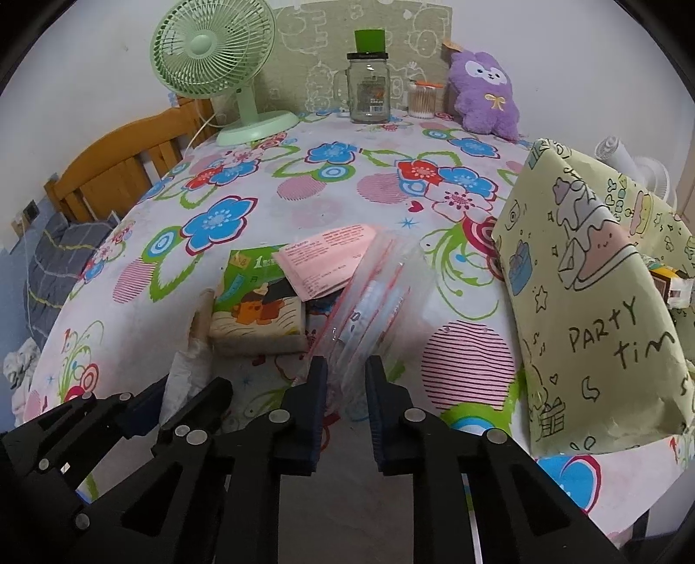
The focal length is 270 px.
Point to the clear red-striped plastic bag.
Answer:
(374, 304)

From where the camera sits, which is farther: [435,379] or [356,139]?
[356,139]

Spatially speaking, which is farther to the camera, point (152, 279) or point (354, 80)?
point (354, 80)

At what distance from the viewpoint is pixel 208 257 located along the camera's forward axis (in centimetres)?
20.6

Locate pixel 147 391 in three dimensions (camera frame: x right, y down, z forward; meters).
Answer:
(-0.100, 0.048, 0.102)

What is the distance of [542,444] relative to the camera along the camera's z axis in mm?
88

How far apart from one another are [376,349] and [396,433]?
0.187ft

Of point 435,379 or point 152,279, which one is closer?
point 435,379

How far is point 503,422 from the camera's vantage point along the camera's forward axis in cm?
11.2

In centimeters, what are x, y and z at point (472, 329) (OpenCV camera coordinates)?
(7.6, 2.0, 14.8)

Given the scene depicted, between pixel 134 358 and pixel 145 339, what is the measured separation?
1.8cm

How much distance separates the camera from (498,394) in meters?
0.12

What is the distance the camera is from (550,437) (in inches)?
3.27

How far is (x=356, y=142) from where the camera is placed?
0.34 meters

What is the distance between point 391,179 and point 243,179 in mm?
179

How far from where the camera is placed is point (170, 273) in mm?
200

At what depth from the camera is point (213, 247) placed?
0.21m

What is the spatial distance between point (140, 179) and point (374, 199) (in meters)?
0.79
